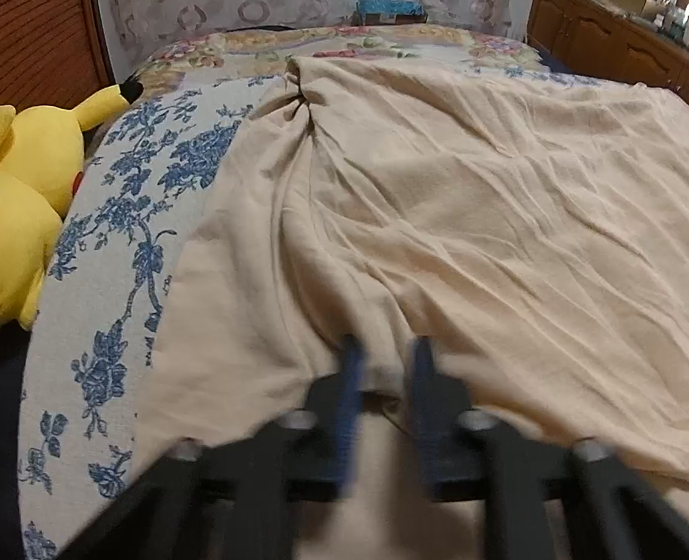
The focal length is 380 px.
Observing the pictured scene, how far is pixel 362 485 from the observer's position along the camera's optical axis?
101mm

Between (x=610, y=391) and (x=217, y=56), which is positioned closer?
(x=610, y=391)

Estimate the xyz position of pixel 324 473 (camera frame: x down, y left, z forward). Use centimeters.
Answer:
(4.0, 0.5, 7.0)

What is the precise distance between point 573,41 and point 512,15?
1.506ft

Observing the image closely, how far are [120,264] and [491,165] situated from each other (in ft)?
0.614

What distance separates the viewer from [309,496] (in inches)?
2.80

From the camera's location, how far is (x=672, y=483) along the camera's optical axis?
0.272 ft

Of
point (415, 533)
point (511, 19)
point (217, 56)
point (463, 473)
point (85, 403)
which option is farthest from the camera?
point (511, 19)

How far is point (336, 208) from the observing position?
0.166 m

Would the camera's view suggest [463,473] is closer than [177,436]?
Yes

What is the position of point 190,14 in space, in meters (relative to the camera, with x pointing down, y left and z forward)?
(-1.310, 0.838, 1.448)

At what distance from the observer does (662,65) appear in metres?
0.897

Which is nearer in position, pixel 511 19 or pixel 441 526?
pixel 441 526

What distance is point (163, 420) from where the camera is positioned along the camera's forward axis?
0.364 ft

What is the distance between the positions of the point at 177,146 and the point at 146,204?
5.5cm

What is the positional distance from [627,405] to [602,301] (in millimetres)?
49

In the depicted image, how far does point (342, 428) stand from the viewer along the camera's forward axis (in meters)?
0.081

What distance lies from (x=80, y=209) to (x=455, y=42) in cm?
130.2

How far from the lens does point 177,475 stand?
0.213 feet

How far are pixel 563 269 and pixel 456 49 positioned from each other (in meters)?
1.195

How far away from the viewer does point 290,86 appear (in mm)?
224

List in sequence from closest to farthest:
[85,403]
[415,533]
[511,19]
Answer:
[415,533] < [85,403] < [511,19]

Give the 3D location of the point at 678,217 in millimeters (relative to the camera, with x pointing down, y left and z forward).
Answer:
(-36, -211, 166)
